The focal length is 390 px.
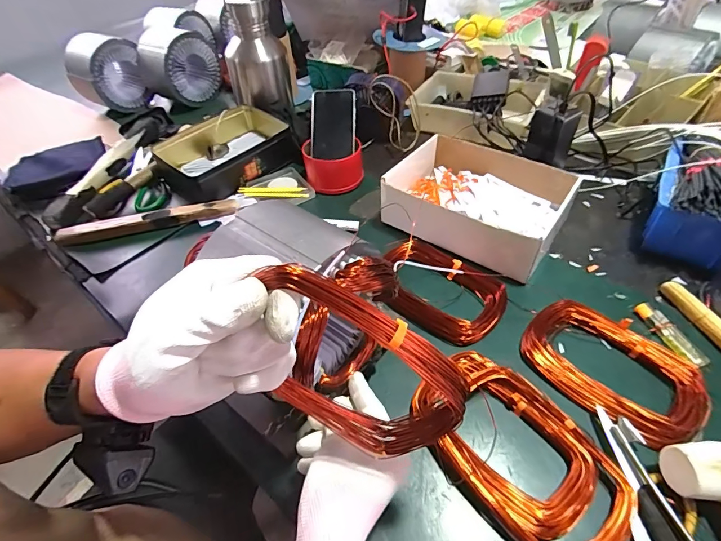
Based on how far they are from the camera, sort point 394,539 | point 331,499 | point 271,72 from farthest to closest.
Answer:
1. point 271,72
2. point 394,539
3. point 331,499

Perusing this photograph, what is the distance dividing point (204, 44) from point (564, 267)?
2.992 ft

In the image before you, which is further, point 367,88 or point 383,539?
point 367,88

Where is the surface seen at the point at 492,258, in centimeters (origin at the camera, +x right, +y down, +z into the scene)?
(18.0, -1.7, 53.1)

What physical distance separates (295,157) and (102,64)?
52.8 cm

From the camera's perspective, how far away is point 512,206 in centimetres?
60.2

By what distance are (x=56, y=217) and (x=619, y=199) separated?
0.943 meters

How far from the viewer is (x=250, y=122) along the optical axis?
0.805 meters

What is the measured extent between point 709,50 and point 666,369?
2.209ft

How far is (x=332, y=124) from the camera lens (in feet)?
2.328

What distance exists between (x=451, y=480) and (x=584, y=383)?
18.2cm

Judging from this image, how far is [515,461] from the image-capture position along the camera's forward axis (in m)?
0.387

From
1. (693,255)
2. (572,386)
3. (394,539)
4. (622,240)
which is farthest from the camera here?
(622,240)

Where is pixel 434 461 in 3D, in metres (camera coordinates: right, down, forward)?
(0.074, 0.191, 0.389)

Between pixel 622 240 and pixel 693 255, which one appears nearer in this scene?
pixel 693 255

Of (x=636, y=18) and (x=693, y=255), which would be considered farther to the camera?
(x=636, y=18)

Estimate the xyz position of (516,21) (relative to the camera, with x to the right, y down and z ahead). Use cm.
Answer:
(52.6, -83.7, 130.9)

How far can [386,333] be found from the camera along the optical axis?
221 mm

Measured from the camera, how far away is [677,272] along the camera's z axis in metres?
0.538

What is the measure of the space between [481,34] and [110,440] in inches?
53.32

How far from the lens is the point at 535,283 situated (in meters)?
0.535

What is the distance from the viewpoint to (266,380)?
0.241 metres

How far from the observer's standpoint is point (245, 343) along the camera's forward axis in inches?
8.56
